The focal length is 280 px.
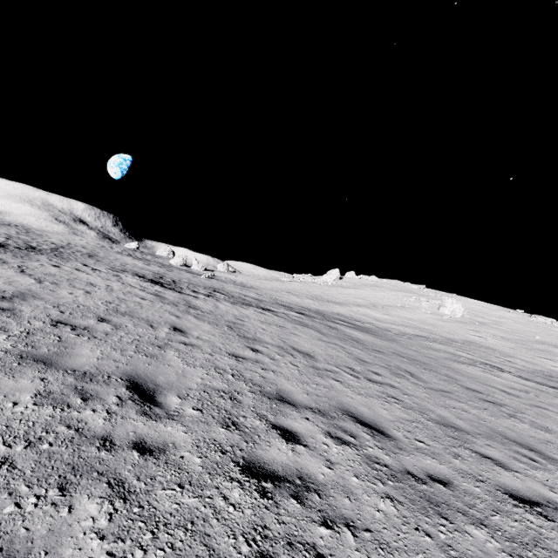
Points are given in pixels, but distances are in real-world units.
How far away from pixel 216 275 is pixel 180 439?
45.2 metres

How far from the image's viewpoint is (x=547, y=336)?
32.2 meters

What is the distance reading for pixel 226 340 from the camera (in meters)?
8.48

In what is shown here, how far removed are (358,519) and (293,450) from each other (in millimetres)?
1134

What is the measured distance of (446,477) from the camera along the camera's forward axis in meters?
4.24

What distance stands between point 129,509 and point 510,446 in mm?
7458

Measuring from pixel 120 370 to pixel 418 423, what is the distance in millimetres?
6092

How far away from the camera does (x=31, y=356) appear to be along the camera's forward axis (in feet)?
15.0

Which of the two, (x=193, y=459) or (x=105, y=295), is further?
(x=105, y=295)

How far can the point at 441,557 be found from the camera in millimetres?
2785

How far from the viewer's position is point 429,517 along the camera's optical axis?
10.8ft

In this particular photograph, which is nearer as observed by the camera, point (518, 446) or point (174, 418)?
point (174, 418)

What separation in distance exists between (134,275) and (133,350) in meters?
14.9

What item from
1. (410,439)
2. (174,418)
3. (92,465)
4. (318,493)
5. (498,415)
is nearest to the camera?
(92,465)

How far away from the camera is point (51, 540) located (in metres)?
2.03

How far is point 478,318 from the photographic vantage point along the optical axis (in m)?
36.8

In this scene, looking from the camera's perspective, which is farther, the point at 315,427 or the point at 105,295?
the point at 105,295

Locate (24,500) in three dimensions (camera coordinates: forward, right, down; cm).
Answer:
(226, -205, 179)

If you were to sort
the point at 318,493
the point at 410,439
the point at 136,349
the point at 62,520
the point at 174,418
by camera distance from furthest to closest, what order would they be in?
the point at 136,349
the point at 410,439
the point at 174,418
the point at 318,493
the point at 62,520

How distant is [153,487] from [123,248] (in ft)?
192

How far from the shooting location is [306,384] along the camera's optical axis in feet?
21.5

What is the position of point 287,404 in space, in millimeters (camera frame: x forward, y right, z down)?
(5293, 157, 2374)

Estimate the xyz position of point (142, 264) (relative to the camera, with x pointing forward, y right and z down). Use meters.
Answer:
(32.84, -16.06, -1.69)
